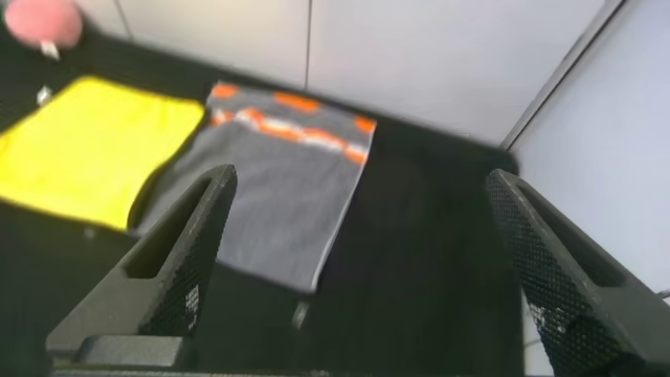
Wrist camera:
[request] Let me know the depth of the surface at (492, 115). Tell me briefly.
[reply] Estimated at 629 mm.
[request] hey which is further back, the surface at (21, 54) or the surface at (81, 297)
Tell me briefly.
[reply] Farther: the surface at (21, 54)
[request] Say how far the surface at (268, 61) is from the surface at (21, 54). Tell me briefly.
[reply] approx 496 mm
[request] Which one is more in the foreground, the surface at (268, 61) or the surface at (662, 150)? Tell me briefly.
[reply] The surface at (662, 150).
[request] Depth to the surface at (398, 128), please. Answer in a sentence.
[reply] The camera is 660 mm from the surface at (398, 128).
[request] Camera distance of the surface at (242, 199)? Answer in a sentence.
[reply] It's roughly 516 mm from the lens.
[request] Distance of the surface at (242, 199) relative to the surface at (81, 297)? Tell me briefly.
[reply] 236 mm
